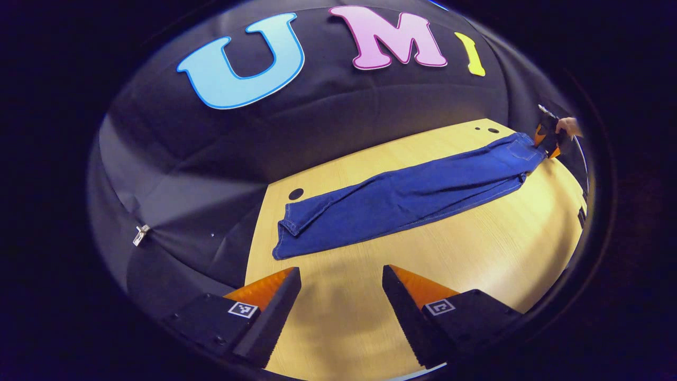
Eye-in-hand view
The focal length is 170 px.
Which has more distance from the camera: the cuffs @ 288,230 or the point at 414,124?
Answer:
point at 414,124
the black cloth wall @ 296,133 further than 700 mm from cam
(yes/no)
Answer:
No
From the camera's point of view, is the point at 231,84 more than 100 mm away? (yes/no)
Answer:
Yes
